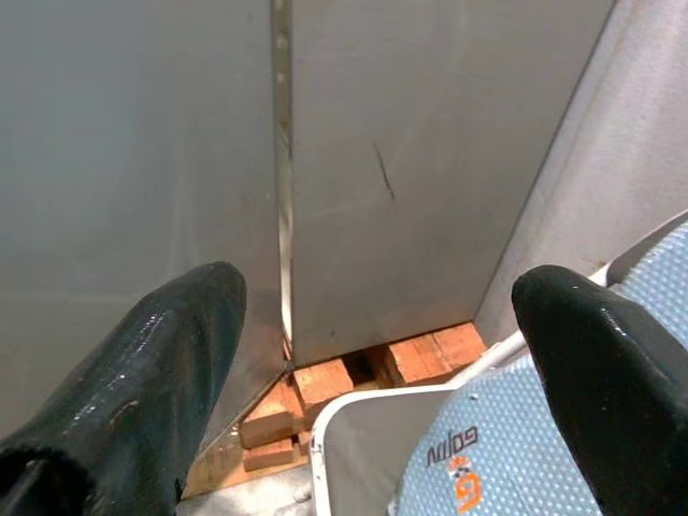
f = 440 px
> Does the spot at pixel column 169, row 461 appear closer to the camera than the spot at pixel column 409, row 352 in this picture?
Yes.
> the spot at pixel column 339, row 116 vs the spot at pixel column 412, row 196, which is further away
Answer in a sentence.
It would be the spot at pixel column 412, row 196.
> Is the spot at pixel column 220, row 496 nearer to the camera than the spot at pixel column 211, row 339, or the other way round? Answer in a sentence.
The spot at pixel column 211, row 339 is the nearer one.
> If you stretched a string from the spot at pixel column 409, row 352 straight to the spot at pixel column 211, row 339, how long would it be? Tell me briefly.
Looks like 75.3 cm.
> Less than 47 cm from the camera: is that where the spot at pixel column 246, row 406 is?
No.
